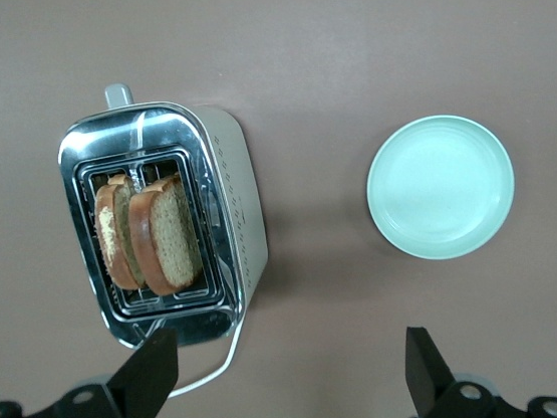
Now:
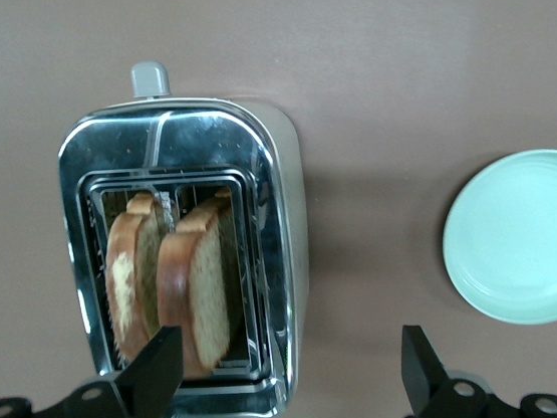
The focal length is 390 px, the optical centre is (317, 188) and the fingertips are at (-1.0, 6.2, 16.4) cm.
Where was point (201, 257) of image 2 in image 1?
[160, 208]
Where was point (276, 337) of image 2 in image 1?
[223, 265]
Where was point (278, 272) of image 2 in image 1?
[218, 216]
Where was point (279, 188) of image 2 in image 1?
[211, 157]
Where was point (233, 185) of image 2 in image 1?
[178, 158]
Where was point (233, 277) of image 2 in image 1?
[189, 227]
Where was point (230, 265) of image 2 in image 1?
[185, 218]
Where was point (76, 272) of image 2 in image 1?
[78, 234]
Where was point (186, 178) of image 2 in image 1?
[146, 158]
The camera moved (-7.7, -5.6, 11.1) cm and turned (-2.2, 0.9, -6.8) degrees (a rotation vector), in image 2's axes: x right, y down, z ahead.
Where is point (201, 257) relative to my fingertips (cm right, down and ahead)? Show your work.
In image 1: (160, 208)
Lens distortion: small
Corrected for the turn = (160, 208) rotated by (2.2, -0.9, 6.8) degrees = (153, 174)
Shift in y = 174 - 257 = -83 px
Pixels from centre = 174 - 188 = -14 px
Depth = (focal length * move down - pixels from centre * move ahead) / shift = (390 * (-5.6) - (-14) * 11.1) / (-83) = (-2184 - (-155.4)) / (-83) = -2028.6 / (-83) = 24.4 cm
Right of the camera = (x - centre x) * depth / focal length = (201 - 317) * 24.4 / 390 = -7.3 cm
Down from the camera = (y - centre y) * depth / focal length = (257 - 188) * 24.4 / 390 = 4.3 cm
Offset = (right, down, depth) - fingertips = (-7.3, 4.3, 24.4) - (-1.0, 6.2, 16.4) = (-6.3, -1.9, 8.0) cm
Is that point where the fingertips would close? no
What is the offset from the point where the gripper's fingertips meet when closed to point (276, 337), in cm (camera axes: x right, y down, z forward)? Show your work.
In image 1: (223, 265)
Lens distortion: small
Corrected for the turn = (223, 265) rotated by (2.2, -0.9, 6.8) degrees = (210, 238)
Shift in y = 238 - 337 = -99 px
Pixels from centre = 238 - 188 = 50 px
Depth = (focal length * move down - pixels from centre * move ahead) / shift = (390 * (-5.6) - 50 * 11.1) / (-99) = (-2184 - 555) / (-99) = -2739 / (-99) = 27.7 cm
Right of the camera = (x - centre x) * depth / focal length = (276 - 317) * 27.7 / 390 = -2.9 cm
Down from the camera = (y - centre y) * depth / focal length = (337 - 188) * 27.7 / 390 = 10.6 cm
Offset = (right, down, depth) - fingertips = (-2.9, 10.6, 27.7) - (-1.0, 6.2, 16.4) = (-1.9, 4.4, 11.3) cm
Is that point where the fingertips would close? no
